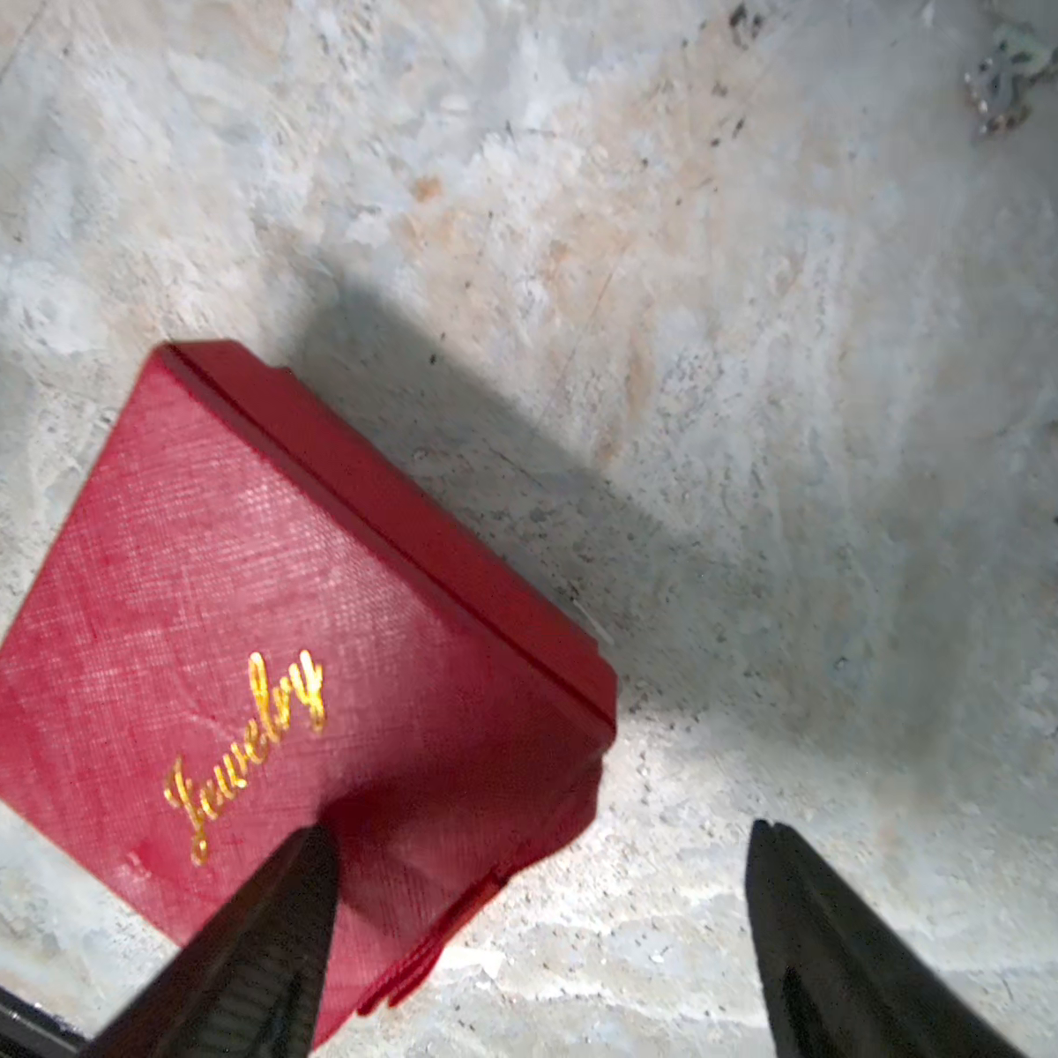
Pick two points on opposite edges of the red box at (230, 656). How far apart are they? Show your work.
Actual size ≈ 8.6 cm
Edge pixels: (67, 521), (504, 883)
Apparent size = √((504 - 67)² + (883 - 521)²) = 567 px
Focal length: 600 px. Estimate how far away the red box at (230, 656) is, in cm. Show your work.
Distance from the camera = focal length · actual size / apparent size = 600 · 8.6 / 567 = 9.1 cm
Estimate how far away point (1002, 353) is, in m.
0.100
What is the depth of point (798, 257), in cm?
10.1
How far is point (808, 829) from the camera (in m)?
0.123
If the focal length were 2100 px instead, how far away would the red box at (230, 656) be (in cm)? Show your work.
Distance from the camera = focal length · actual size / apparent size = 2100 · 8.6 / 567 = 31.9 cm
